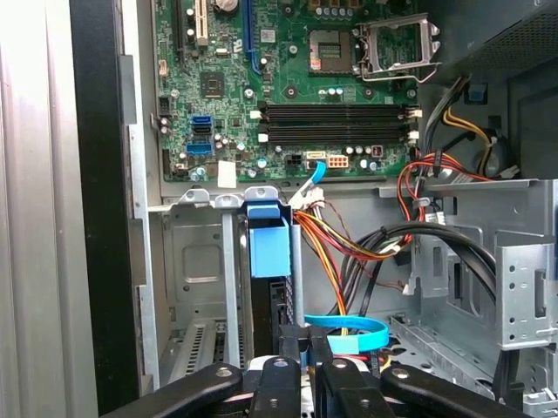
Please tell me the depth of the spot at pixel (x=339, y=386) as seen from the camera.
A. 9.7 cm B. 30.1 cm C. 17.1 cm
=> A
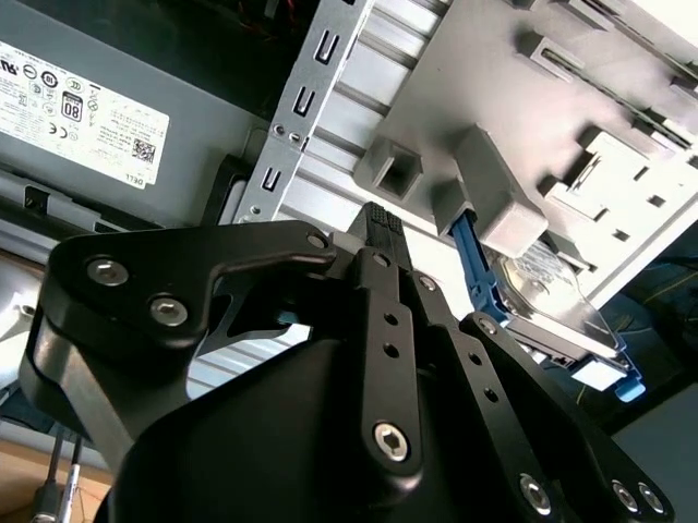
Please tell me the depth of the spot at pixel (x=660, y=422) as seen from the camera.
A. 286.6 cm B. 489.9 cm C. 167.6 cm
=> C
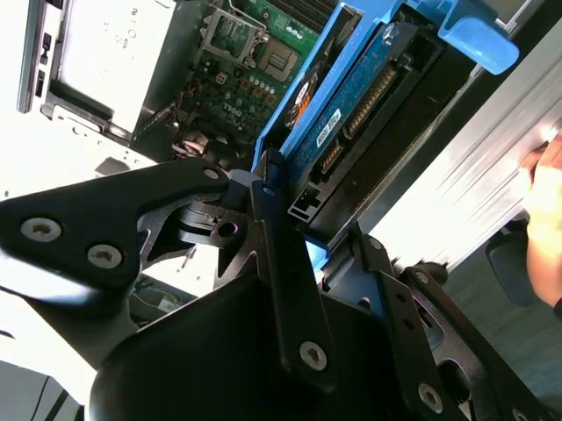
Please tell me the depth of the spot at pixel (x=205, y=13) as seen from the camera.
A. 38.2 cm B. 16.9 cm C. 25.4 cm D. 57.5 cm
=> A
